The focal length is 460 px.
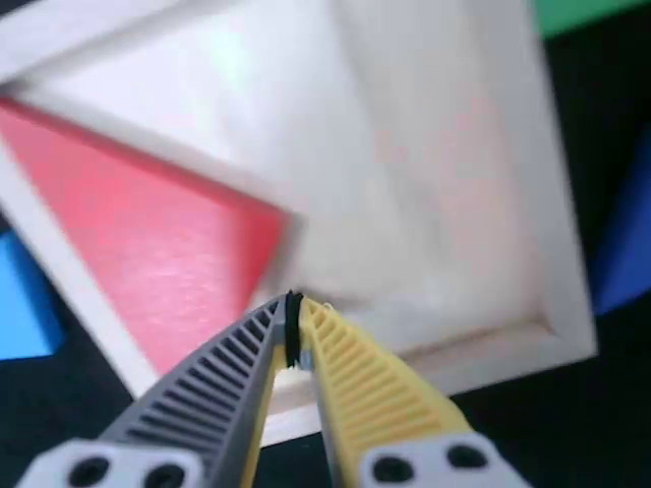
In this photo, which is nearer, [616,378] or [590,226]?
[590,226]

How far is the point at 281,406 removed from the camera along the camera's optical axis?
136 mm

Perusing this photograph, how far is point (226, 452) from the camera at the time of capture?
0.078 meters

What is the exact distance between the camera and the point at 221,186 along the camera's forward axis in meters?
0.115

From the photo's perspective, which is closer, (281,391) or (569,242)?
(569,242)

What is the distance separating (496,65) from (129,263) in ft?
0.322

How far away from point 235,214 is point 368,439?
0.195 ft

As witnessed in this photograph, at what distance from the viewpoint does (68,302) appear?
12.6 centimetres

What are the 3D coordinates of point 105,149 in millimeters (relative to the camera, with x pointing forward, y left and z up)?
(108, 49, 20)

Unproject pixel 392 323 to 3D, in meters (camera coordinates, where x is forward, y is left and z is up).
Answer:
(0.125, -0.021, -0.023)

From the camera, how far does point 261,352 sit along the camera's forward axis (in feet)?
0.337

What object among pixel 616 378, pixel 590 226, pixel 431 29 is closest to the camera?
pixel 431 29

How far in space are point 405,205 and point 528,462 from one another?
101mm

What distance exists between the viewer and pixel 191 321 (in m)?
0.125

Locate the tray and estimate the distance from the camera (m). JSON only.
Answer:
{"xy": [549, 304], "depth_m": 0.123}

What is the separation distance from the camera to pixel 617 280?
12.0 cm

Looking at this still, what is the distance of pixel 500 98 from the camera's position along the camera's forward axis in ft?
0.330

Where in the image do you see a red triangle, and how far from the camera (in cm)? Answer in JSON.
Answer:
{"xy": [153, 255], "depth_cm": 11.8}

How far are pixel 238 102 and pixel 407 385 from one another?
7.0 cm
